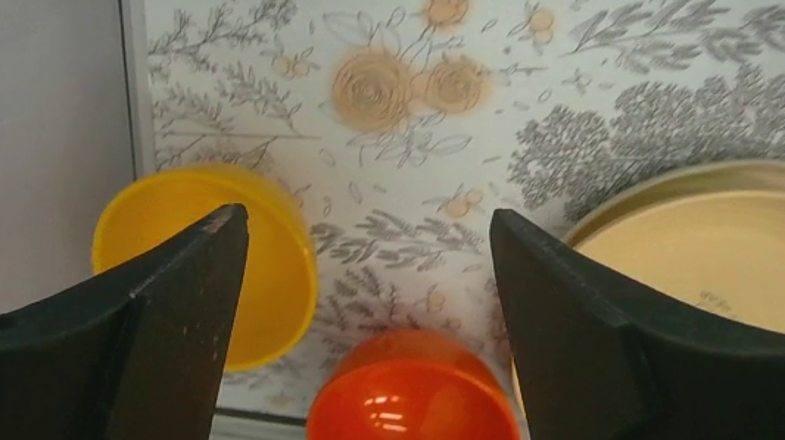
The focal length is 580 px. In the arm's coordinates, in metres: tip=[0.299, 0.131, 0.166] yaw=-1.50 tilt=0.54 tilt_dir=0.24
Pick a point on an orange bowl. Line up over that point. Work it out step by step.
Orange bowl: pixel (411, 418)
Where the gripper would land: (403, 81)
Error right in the image: about 0.010 m
Error up in the image: about -0.198 m
Image right, in the arm's axes = (cos(yaw), sin(yaw)) = (cos(-1.50), sin(-1.50)) = (0.071, -0.997)
Image up, in the arm's axes = (-sin(yaw), cos(yaw)) = (0.997, 0.071)
Move = error right * image right + error up * image up = 0.010 * (0.071, -0.997) + (-0.198) * (0.997, 0.071) = (-0.197, -0.024) m
Goal = tip + move = (0.299, 0.131) + (-0.197, -0.024) = (0.102, 0.107) m
Distance to move = sqrt((-0.197)^2 + (-0.024)^2) = 0.198 m
Already lined up (within 0.02 m)? 0.198 >= 0.02, so no
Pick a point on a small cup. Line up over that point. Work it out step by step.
Small cup: pixel (170, 200)
Where the gripper would land: (403, 81)
Error right in the image: about -0.119 m
Error up in the image: about -0.060 m
Image right, in the arm's axes = (cos(yaw), sin(yaw)) = (cos(-1.50), sin(-1.50)) = (0.071, -0.997)
Image up, in the arm's axes = (-sin(yaw), cos(yaw)) = (0.997, 0.071)
Move = error right * image right + error up * image up = -0.119 * (0.071, -0.997) + (-0.060) * (0.997, 0.071) = (-0.068, 0.114) m
Goal = tip + move = (0.299, 0.131) + (-0.068, 0.114) = (0.231, 0.245) m
Distance to move = sqrt((-0.068)^2 + 0.114^2) = 0.133 m
Already lined up (within 0.02 m)? 0.133 >= 0.02, so no
